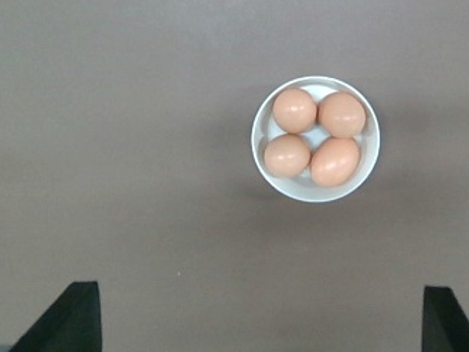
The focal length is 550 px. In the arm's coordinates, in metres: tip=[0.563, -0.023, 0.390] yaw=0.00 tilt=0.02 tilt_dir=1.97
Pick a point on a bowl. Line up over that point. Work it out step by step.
Bowl: at (301, 188)
Spot straight below the gripper: (289, 124)
Error right in the picture ≈ 0.009 m
Error up in the picture ≈ -0.064 m
Picture right, in the arm's axes = (cos(yaw), sin(yaw)) = (cos(0.00), sin(0.00)) = (1.000, 0.000)
Picture up, in the arm's axes = (-sin(yaw), cos(yaw)) = (0.000, 1.000)
Move = error right · picture right + error up · picture up = 0.009 · (1.000, 0.000) + (-0.064) · (0.000, 1.000) = (0.009, -0.064) m
Target = tip + move = (0.563, -0.023) + (0.009, -0.064) = (0.572, -0.087) m
Length of the move = √(0.009² + (-0.064)²) = 0.065 m
Lined up before the move (within 0.02 m)? 0.065 ≥ 0.02, so no
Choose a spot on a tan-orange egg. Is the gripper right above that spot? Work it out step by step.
Tan-orange egg: at (288, 152)
Spot straight below the gripper: (289, 124)
Error right in the picture ≈ -0.002 m
Error up in the picture ≈ -0.026 m
Picture right, in the arm's axes = (cos(yaw), sin(yaw)) = (cos(0.00), sin(0.00)) = (1.000, 0.000)
Picture up, in the arm's axes = (-sin(yaw), cos(yaw)) = (0.000, 1.000)
Move = error right · picture right + error up · picture up = -0.002 · (1.000, 0.000) + (-0.026) · (0.000, 1.000) = (-0.002, -0.026) m
Target = tip + move = (0.563, -0.023) + (-0.002, -0.026) = (0.561, -0.049) m
Length of the move = √((-0.002)² + (-0.026)²) = 0.026 m
Lined up (within 0.02 m)? 0.026 ≥ 0.02, so no
